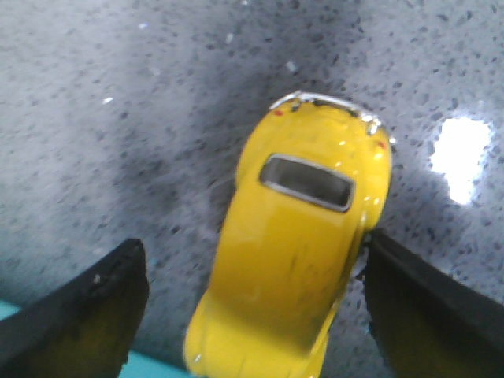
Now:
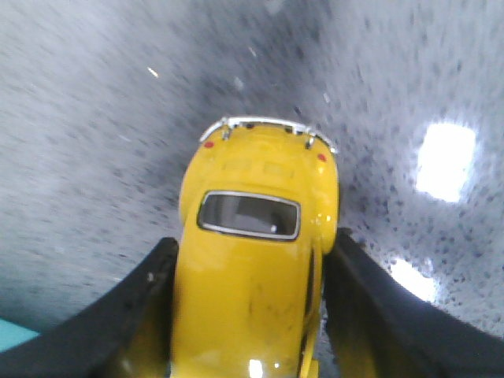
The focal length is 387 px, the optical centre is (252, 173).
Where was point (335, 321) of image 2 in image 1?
on the gripper
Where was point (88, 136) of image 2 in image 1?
[68, 98]
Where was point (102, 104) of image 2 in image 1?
[82, 62]
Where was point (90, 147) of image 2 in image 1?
[70, 109]
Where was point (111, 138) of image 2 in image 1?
[91, 99]
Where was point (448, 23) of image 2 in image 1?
out of view
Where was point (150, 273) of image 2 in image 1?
on the gripper
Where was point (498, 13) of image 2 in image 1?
out of view
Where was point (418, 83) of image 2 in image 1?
[422, 30]
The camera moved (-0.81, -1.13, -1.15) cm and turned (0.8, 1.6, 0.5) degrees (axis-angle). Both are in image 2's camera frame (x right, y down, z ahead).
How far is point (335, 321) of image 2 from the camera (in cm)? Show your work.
Same point in image 1: it moves with the camera, so can't triangulate
Depth ~ 10.3 cm
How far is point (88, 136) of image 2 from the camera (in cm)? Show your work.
Same point in image 1: (68, 98)
Lens distortion: small
With the camera's turn undone = (68, 98) rotated by (-0.8, -1.6, -0.5) degrees = (54, 104)
Parallax in x = 54 - 88 = -34 px
Pixels from centre = 54 - 252 = -198 px
Depth = (focal length * move right - pixels from centre * move ahead) / parallax = (387 * (-0.81) - (-198) * (-1.15)) / (-34) = (-313.47 - 227.7) / (-34) = -541.17 / (-34) = 15.9 cm
